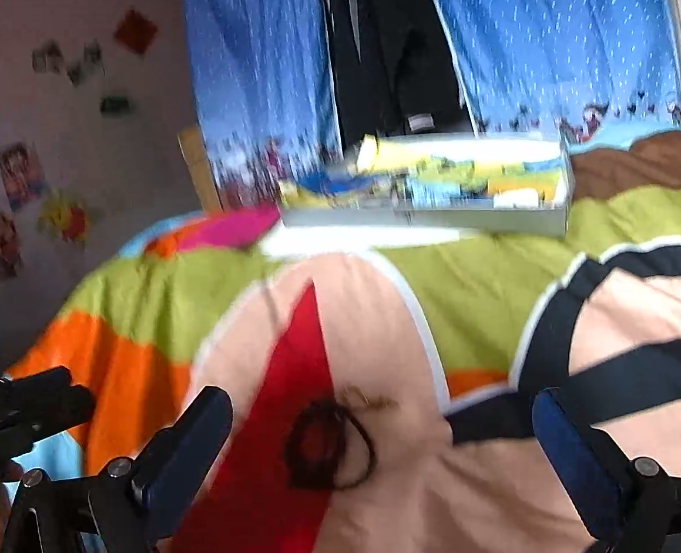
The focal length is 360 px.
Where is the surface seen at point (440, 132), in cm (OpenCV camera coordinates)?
(32.5, -48.6, 111.3)

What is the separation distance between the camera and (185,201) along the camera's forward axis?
2.441 meters

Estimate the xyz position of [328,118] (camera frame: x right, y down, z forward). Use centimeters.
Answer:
(-4.7, -50.2, 107.4)

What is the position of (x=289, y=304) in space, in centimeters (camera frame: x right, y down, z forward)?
(-5.3, 2.9, 37.8)

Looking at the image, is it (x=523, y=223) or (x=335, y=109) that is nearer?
(x=523, y=223)

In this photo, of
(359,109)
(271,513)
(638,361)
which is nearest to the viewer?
(638,361)

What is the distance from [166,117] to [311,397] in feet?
8.388

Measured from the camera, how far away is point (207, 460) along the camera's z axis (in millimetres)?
87

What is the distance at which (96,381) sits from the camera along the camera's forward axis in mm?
385

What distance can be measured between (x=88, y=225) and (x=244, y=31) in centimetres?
151.3

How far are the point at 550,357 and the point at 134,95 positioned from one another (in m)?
2.653

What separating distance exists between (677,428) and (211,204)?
6.216ft

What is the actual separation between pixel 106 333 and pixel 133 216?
6.412 feet

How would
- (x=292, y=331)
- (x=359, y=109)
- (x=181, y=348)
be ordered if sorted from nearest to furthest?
(x=292, y=331), (x=181, y=348), (x=359, y=109)

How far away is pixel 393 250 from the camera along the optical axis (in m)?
0.362

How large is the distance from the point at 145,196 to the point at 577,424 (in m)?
2.560

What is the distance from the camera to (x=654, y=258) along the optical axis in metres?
0.239

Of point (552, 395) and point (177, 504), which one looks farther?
point (552, 395)

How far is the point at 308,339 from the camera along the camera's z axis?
349 mm

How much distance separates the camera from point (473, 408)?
240mm

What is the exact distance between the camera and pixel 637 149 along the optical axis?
0.362m

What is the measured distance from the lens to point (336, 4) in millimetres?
873

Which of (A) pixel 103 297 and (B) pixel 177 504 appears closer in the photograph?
(B) pixel 177 504
